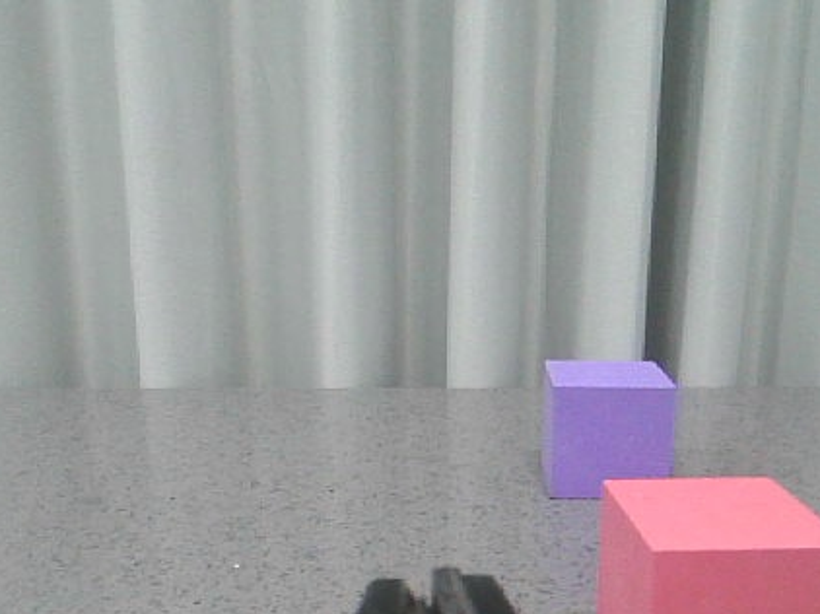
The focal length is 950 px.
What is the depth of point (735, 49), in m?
0.653
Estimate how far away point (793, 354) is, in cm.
74.8
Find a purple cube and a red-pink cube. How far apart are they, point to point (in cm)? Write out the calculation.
Purple cube: at (609, 412), depth: about 47.6 cm
Red-pink cube: at (721, 574), depth: about 28.4 cm
Gap across the image: about 5.0 cm
Depth gap = 47.6 - 28.4 = 19.2 cm
Distance = sqrt(gap across the image^2 + depth gap^2) = sqrt(5.0^2 + 19.2^2) = 19.8 cm
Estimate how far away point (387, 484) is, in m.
0.515
